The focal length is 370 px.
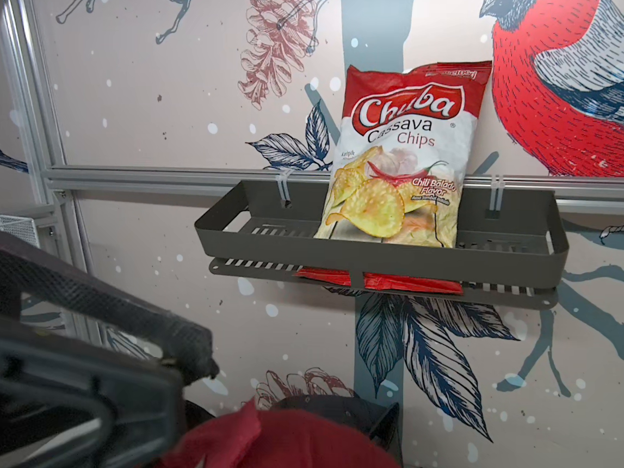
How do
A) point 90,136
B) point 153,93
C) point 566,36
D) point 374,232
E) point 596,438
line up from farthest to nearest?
point 90,136 → point 153,93 → point 596,438 → point 566,36 → point 374,232

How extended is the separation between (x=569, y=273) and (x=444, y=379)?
0.238 m

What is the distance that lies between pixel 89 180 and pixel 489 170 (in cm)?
64.1

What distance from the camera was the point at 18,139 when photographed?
0.697m

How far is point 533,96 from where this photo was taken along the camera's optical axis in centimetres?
42.8

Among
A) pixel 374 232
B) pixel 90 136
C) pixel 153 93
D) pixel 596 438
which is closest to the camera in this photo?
pixel 374 232

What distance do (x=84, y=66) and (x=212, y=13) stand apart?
253mm

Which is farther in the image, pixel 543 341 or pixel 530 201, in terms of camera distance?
pixel 543 341

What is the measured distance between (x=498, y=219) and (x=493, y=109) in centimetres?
13.6

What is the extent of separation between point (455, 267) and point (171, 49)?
52.9 centimetres

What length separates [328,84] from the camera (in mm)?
531

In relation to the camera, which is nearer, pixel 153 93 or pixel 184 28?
pixel 184 28

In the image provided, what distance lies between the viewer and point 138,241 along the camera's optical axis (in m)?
0.724

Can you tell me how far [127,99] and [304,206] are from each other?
361mm

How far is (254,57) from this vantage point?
22.18 inches

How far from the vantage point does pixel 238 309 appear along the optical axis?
0.680 metres

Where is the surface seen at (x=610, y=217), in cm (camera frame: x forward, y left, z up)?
(42.0, -38.1, 1.9)

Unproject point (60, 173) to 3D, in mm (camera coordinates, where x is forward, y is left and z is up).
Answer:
(697, 421, 94)

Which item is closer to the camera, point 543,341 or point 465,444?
point 543,341

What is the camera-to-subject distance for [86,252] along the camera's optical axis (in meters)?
0.773

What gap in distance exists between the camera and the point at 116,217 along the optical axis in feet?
2.391

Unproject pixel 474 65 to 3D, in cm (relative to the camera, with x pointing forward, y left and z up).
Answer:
(42.5, -19.6, 18.8)

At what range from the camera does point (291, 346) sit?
0.652 meters
